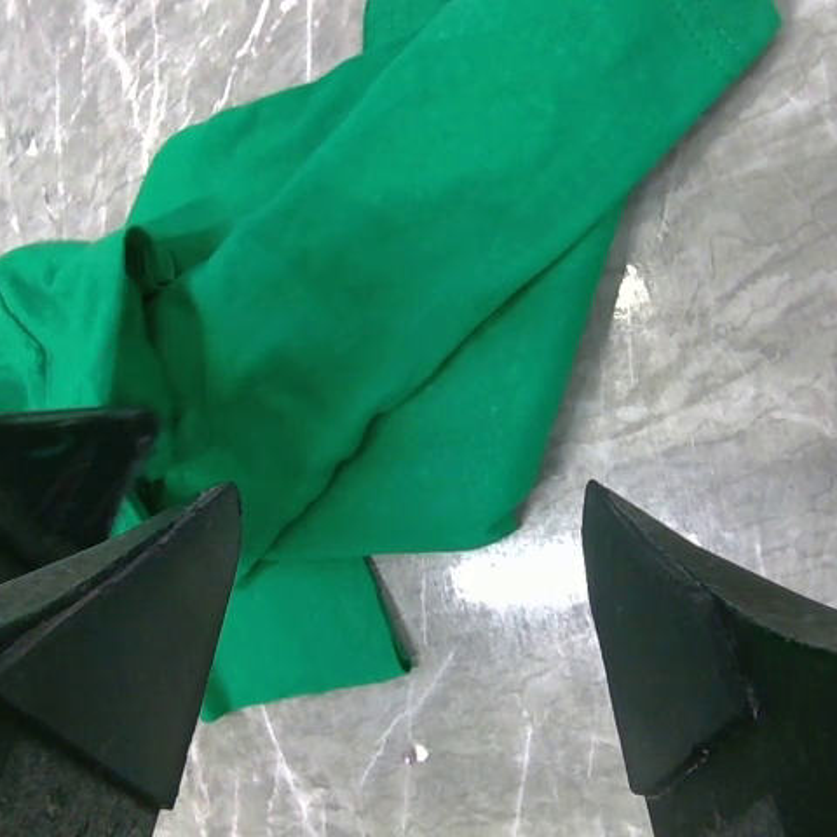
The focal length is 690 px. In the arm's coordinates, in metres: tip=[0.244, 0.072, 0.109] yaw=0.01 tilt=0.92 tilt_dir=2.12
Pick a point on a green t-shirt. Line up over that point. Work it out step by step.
Green t-shirt: at (342, 286)
Spot straight below the gripper: (585, 439)
Gap right in the image ≈ -0.087 m
Gap up in the image ≈ 0.053 m
Image right, in the arm's axes = (cos(yaw), sin(yaw)) = (cos(0.01), sin(0.01)) = (1.000, 0.010)
Image up, in the arm's axes = (-sin(yaw), cos(yaw)) = (-0.010, 1.000)
Move = gap right × image right + gap up × image up = -0.087 × (1.000, 0.010) + 0.053 × (-0.010, 1.000) = (-0.088, 0.052) m
Goal = tip + move = (0.244, 0.072) + (-0.088, 0.052) = (0.156, 0.124) m
Distance to move = √((-0.088)² + 0.052²) = 0.102 m
Lined up already (within 0.02 m)? 0.102 ≥ 0.02, so no
